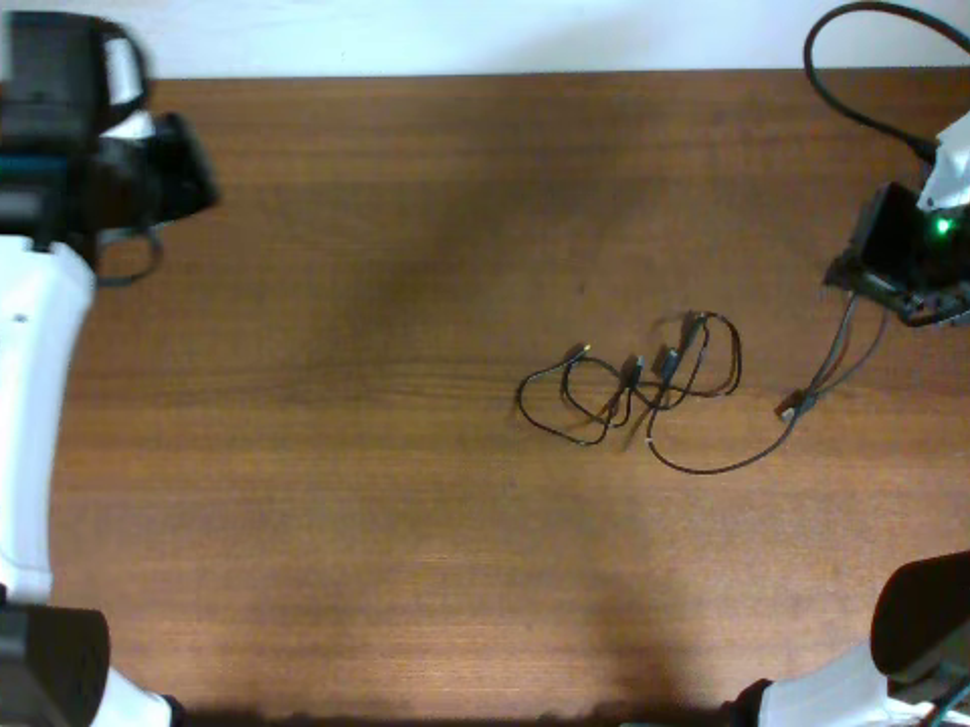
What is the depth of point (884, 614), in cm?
51.0
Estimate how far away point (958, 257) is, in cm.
59.2
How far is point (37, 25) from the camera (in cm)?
50.6
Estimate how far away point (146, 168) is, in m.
0.60
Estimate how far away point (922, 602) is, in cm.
47.3
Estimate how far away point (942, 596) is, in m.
0.46
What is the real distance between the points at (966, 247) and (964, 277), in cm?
2.5
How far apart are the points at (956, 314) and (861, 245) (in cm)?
8.9
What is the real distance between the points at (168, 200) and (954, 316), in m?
0.56
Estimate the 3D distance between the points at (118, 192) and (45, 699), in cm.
27.2
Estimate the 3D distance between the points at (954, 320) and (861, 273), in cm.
7.8
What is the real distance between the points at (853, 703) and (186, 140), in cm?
55.8
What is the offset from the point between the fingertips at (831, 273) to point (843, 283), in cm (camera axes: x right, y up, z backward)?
-0.9, -1.1, 3.8
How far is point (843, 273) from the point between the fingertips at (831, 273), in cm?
9.4
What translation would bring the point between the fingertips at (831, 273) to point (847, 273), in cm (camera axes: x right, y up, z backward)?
-3.2, -0.9, 9.1
